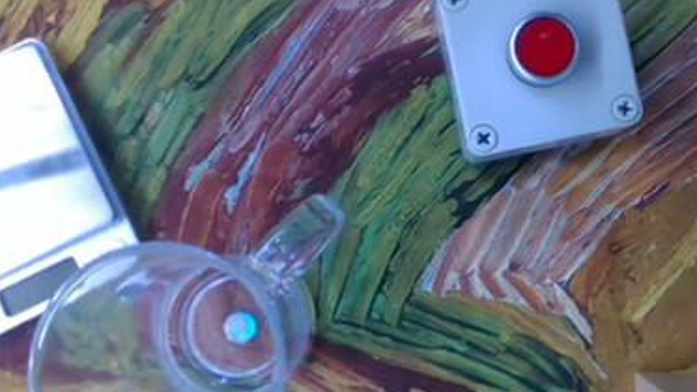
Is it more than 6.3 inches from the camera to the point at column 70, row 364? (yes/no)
yes
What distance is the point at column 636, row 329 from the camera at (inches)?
The point at column 636, row 329 sits about 16.4 inches away.
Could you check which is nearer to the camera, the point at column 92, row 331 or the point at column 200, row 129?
the point at column 92, row 331
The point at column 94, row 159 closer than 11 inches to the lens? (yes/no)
no
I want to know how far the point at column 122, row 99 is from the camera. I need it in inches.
That's 17.4 inches.
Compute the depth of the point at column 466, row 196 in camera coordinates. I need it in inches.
About 16.8 inches.
